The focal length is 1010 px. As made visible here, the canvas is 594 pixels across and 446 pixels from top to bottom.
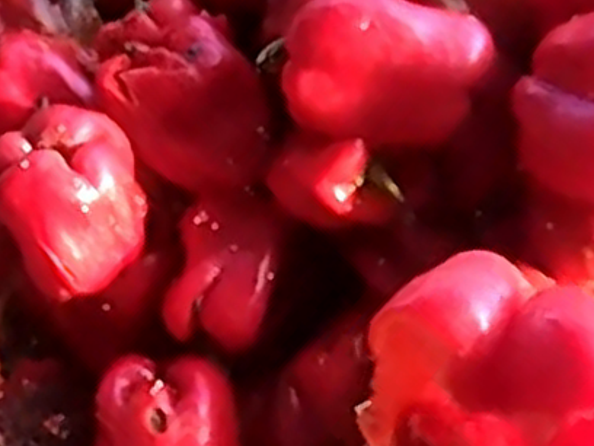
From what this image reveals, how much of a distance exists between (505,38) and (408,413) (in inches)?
13.32

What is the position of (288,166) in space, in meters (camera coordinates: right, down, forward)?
(-0.005, -0.033, 0.592)

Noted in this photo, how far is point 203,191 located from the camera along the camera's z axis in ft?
2.081

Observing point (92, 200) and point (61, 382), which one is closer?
point (92, 200)

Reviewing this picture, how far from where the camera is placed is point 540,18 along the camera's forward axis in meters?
0.566

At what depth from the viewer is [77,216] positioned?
1.933 ft

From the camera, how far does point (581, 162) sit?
0.502 meters

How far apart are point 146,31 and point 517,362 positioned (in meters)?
0.456

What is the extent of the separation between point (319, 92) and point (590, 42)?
141mm

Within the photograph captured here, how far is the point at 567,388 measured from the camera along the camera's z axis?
231 millimetres

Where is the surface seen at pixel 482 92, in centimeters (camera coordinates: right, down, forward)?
(10.6, -7.5, 58.8)

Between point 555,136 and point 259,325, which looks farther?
point 259,325

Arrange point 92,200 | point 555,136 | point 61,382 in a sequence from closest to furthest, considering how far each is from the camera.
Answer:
point 555,136 → point 92,200 → point 61,382

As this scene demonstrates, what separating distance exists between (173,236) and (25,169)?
0.357 ft

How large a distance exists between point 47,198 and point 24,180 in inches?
0.69

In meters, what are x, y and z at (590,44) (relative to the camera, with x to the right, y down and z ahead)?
(0.144, -0.088, 0.507)

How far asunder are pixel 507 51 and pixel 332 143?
113 millimetres

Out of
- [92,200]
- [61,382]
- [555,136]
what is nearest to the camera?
[555,136]

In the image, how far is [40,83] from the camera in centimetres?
65.0

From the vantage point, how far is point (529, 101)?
520mm

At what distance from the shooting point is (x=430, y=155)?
60.0cm

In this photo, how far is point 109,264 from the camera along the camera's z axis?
61.6 centimetres
